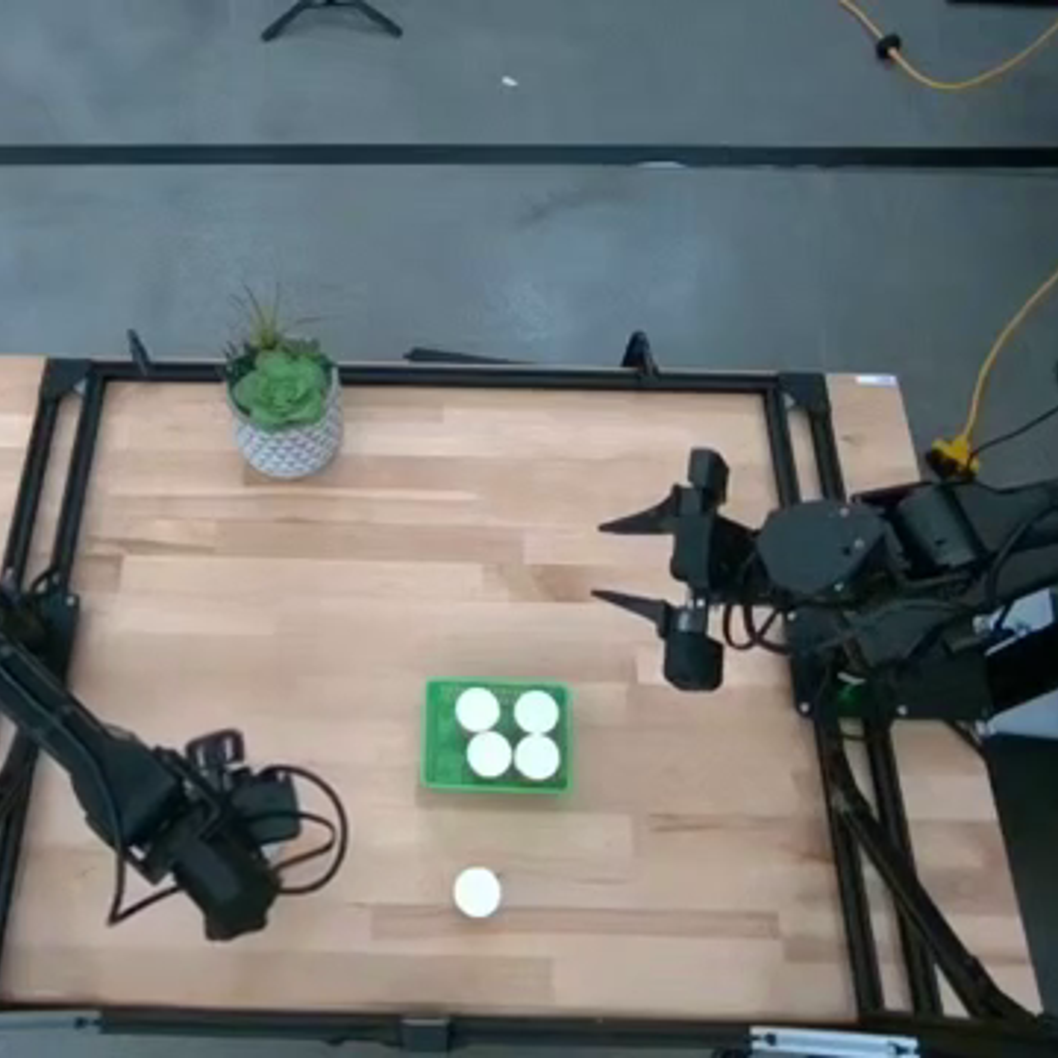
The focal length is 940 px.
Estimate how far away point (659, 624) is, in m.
0.715
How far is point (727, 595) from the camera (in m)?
0.653
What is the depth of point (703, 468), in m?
0.726
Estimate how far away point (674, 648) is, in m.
0.704
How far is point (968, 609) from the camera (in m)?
0.851
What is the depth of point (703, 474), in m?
0.725
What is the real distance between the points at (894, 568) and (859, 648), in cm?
33.1
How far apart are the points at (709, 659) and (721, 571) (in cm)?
8.7
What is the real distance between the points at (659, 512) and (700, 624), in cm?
9.4
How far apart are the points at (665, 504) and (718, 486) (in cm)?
4.3
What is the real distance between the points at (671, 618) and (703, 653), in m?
0.039
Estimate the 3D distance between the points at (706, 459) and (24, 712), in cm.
54.0
